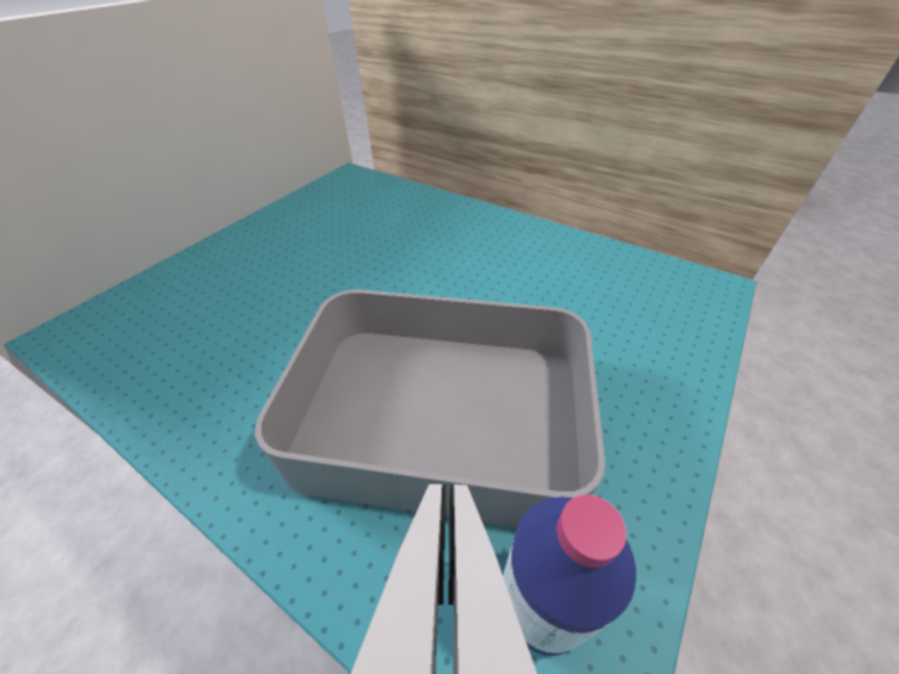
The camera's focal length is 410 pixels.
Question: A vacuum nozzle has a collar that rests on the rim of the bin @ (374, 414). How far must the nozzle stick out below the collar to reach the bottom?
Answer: 2.6 inches.

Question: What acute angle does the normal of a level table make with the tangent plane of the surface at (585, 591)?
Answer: 34°.

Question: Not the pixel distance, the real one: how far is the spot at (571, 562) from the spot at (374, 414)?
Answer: 10.2 inches.

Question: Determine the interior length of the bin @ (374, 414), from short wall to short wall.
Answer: 10.8 inches.

